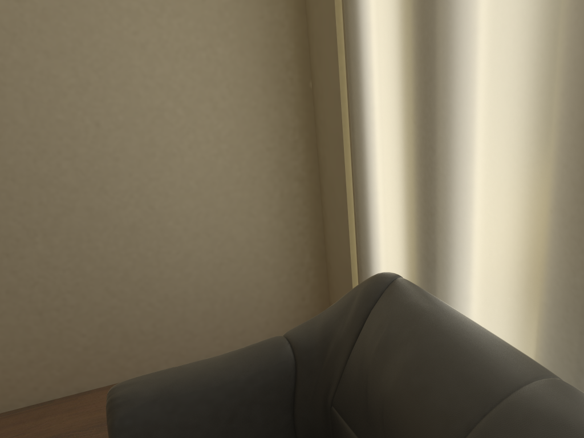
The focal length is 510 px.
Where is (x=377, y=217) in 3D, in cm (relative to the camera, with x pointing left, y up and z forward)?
(-32, 1, 192)

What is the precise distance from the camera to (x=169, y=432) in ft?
4.55

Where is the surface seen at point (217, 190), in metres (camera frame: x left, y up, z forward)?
(0.35, 0.14, 2.41)

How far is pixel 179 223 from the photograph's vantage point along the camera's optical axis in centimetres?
240

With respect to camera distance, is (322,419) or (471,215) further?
(322,419)

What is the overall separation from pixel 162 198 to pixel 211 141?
1.14 ft

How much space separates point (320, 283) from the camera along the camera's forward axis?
8.95 feet

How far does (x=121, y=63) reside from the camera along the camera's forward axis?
83.7 inches

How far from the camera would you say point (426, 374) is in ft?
3.37

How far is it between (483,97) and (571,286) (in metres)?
0.47

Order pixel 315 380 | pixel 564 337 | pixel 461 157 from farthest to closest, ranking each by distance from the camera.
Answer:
pixel 315 380, pixel 461 157, pixel 564 337

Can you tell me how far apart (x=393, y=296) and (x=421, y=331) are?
8.0 inches

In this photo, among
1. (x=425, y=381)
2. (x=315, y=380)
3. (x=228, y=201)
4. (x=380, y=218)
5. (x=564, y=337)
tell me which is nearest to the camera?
(x=425, y=381)

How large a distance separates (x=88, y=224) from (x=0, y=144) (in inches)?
18.8

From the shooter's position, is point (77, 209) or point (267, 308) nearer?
point (77, 209)

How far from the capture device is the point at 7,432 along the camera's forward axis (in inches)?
89.3

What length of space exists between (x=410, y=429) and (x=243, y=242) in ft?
5.36

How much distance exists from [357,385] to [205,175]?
1.40m

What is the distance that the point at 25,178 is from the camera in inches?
84.4

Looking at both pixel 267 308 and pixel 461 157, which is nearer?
pixel 461 157

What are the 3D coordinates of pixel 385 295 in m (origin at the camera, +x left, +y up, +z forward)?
(-0.25, -0.21, 1.37)

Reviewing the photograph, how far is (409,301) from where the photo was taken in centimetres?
127

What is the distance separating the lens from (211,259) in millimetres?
2498
